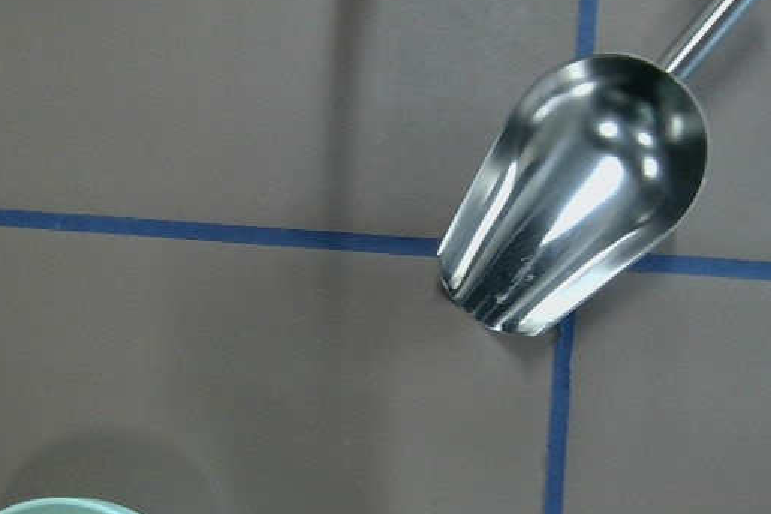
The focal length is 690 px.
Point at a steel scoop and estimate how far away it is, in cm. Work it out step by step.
Position in the image: (580, 191)
Edge pixels: (532, 87), (699, 184)
Apparent span = √((699 - 532)² + (184 - 87)²) = 193 px
True span ≈ 9.4 cm
Distance from the camera = focal length · true span / apparent span = 690 · 9.4 / 193 = 33.6 cm
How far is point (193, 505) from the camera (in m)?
0.386
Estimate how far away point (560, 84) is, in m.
0.341
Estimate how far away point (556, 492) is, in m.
0.371
